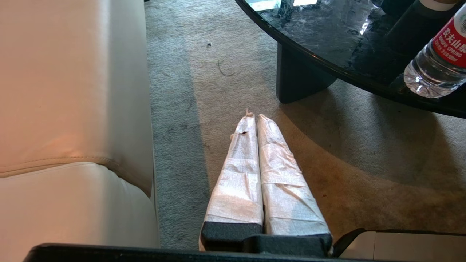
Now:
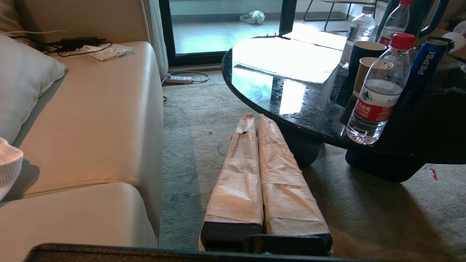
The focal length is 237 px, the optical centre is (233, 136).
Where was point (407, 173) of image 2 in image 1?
hidden
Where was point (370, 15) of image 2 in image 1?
out of view
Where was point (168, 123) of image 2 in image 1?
[156, 32]
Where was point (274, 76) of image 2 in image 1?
out of view
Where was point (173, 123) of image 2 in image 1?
[162, 31]
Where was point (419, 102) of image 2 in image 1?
out of view
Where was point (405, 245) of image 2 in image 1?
[420, 181]
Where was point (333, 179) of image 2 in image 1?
[353, 105]
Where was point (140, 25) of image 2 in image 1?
out of view
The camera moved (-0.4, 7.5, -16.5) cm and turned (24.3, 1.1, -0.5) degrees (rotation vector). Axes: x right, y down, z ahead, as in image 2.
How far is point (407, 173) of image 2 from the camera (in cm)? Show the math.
In image 1: hidden, so can't triangulate
Depth by eye ≈ 95.5 cm
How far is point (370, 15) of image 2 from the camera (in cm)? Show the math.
In image 1: out of view, so can't triangulate
Depth by eye ≈ 72.3 cm
